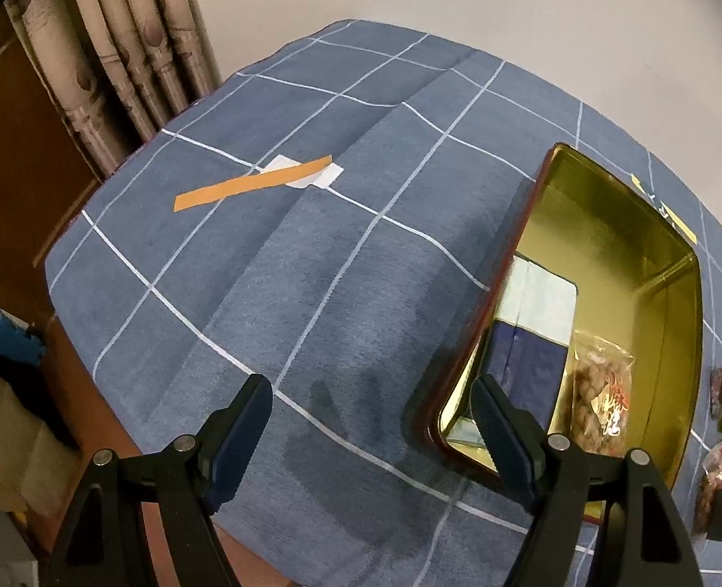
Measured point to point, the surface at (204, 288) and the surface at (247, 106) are 20.9cm apart.
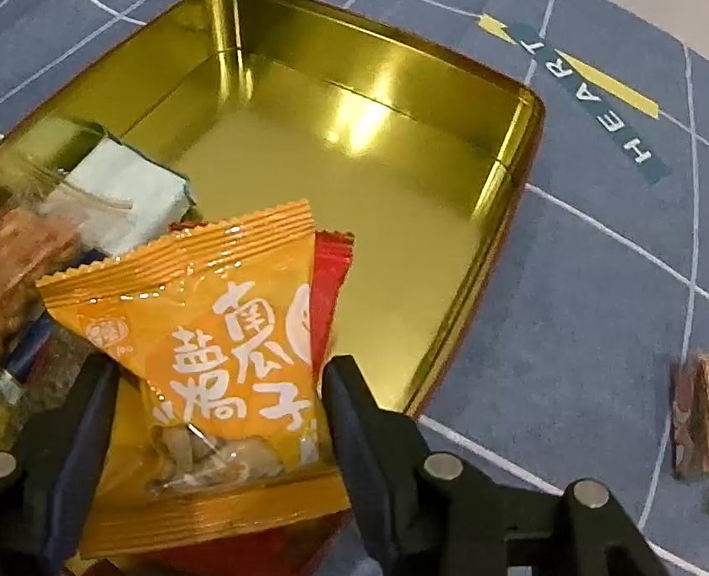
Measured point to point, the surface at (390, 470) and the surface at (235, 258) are 6.2cm apart.
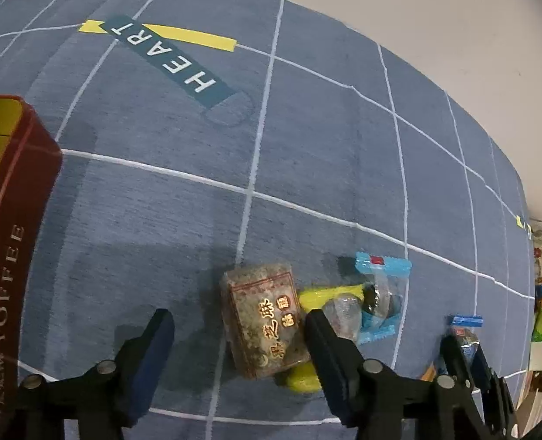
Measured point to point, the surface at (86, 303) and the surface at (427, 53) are 41.7cm apart.
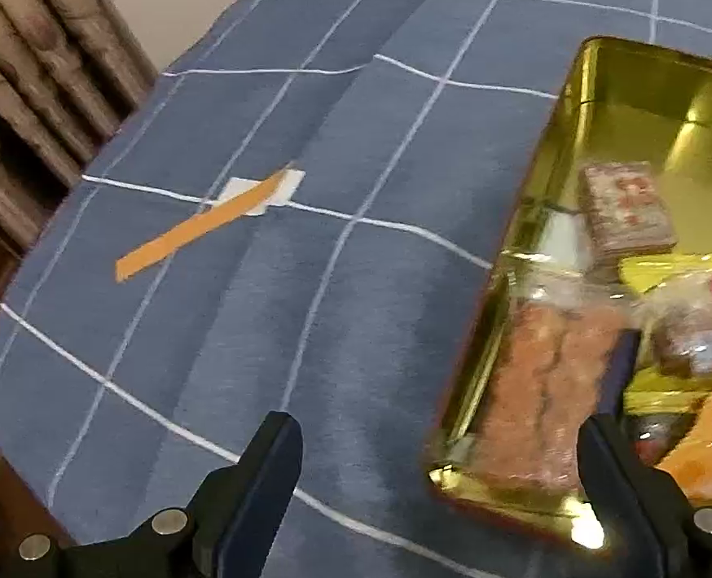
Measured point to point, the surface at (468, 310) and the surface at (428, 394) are 4.1cm apart.
